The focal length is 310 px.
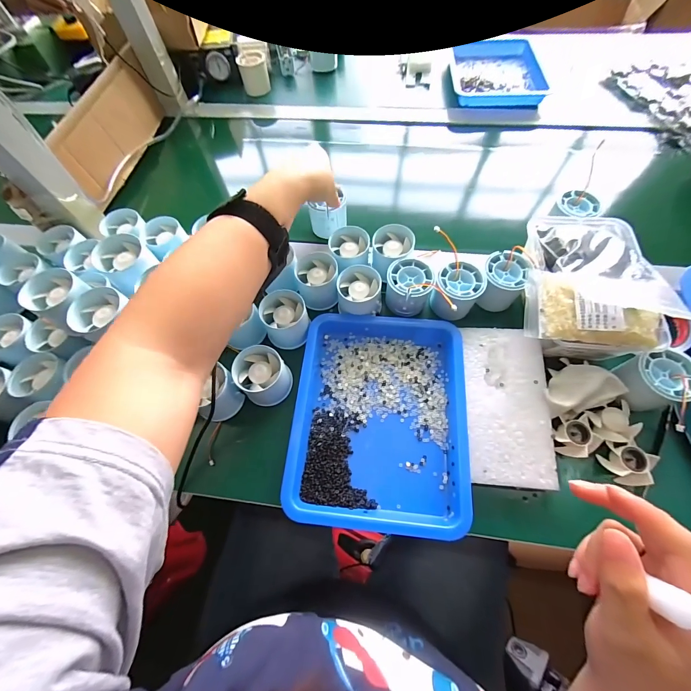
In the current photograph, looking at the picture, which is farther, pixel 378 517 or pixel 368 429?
pixel 368 429

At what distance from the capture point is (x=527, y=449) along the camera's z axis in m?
0.305

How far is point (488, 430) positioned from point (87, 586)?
1.029 feet

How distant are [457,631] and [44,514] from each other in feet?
1.631

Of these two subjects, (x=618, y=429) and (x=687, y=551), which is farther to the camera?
(x=618, y=429)

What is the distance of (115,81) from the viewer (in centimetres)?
50.6

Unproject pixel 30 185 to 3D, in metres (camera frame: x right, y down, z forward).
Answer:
(-0.394, -0.200, 0.392)

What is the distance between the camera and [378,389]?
1.163ft

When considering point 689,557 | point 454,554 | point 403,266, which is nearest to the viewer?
point 689,557

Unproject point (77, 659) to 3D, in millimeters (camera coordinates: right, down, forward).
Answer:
(-103, 120, 120)

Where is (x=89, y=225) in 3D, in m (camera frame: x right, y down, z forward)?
(-0.349, -0.164, 0.427)

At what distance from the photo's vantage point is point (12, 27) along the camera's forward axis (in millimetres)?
714

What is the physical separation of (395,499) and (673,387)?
285 mm

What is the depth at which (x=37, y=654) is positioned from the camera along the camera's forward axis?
0.368 feet

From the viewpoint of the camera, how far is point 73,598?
126 millimetres

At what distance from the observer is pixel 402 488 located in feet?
1.026

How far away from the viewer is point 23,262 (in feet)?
1.404

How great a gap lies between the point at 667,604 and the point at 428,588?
364 millimetres

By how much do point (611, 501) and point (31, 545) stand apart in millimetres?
290

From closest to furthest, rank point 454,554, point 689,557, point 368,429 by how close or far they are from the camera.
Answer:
point 689,557
point 368,429
point 454,554

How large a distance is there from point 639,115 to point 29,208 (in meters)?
0.969

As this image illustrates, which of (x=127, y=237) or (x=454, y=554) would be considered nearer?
(x=127, y=237)

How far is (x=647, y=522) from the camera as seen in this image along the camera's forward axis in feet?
0.577
